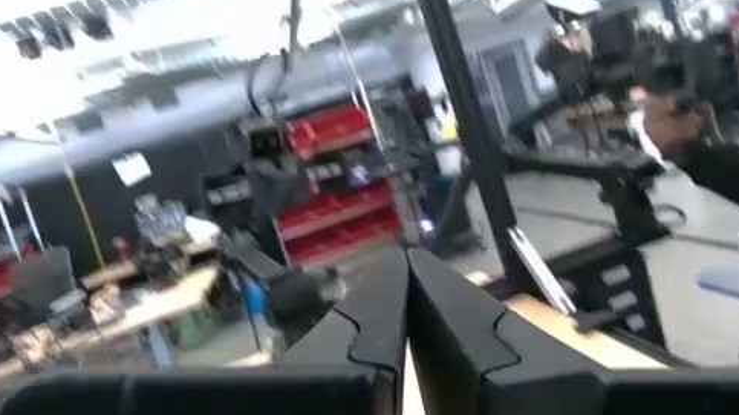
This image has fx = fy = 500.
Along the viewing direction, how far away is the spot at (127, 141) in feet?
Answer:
15.1 ft
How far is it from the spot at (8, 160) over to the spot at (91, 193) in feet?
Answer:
2.6 ft
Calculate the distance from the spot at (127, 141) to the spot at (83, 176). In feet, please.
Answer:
1.7 ft
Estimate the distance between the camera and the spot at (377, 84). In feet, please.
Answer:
15.7 ft
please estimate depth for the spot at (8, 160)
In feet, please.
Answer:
14.5 ft
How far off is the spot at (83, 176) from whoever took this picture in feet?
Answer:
14.8 ft
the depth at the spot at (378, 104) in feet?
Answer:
15.6 ft
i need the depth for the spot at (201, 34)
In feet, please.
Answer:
15.0 ft
